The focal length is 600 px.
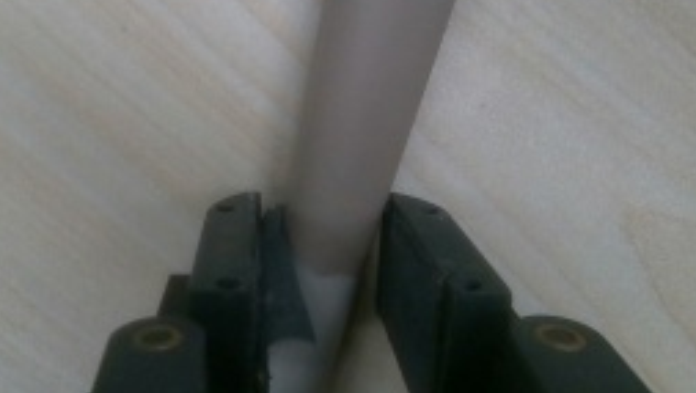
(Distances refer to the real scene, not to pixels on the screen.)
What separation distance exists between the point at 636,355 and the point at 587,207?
32 mm

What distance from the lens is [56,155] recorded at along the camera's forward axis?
0.11 meters

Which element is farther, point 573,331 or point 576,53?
point 576,53

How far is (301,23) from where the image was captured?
113mm

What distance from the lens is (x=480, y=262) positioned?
80 mm

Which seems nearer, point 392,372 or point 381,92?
point 381,92

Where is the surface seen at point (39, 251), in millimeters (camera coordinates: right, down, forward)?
(-60, 11, 110)

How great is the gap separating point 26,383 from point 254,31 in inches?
3.27

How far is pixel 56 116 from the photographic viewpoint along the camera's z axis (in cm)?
10.8

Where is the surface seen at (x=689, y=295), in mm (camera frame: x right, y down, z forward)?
(67, 20, 130)

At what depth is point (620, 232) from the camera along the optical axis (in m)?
0.13

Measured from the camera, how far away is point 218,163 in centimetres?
11.3

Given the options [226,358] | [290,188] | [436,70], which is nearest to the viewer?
[226,358]

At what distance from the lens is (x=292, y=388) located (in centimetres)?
9.2

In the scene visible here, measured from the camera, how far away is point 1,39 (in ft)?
0.35

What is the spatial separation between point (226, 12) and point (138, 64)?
19 mm

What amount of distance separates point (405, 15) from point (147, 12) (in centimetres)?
5.3

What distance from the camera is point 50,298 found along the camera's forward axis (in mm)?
111

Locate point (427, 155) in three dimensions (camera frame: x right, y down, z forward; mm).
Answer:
(15, -8, 119)

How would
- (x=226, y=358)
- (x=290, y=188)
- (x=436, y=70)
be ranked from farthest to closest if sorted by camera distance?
(x=436, y=70), (x=290, y=188), (x=226, y=358)

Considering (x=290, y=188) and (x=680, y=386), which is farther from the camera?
(x=680, y=386)

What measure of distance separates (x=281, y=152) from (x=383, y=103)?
0.03 m

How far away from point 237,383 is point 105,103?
6.4 centimetres
